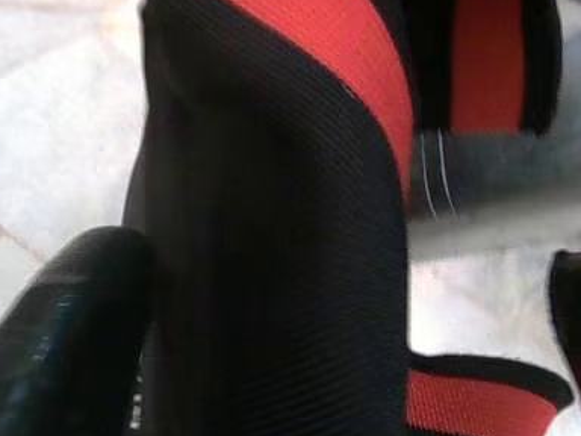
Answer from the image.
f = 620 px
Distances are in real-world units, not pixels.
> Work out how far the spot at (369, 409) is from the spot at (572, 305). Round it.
approx. 4 cm
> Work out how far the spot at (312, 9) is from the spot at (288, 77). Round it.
approx. 1 cm
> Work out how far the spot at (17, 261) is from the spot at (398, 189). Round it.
approx. 87 cm
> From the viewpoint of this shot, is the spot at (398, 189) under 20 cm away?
yes
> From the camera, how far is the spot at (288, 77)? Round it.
approx. 7 cm
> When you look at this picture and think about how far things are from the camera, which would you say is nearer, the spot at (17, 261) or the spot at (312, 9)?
the spot at (312, 9)
